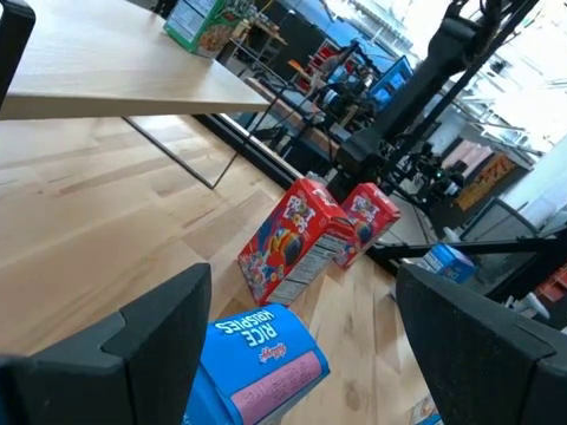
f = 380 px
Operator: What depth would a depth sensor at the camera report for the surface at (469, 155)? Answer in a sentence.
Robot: It's roughly 4078 millimetres from the lens.
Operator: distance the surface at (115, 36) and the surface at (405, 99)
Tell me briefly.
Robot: About 521 millimetres apart.
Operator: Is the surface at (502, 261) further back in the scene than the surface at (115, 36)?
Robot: yes
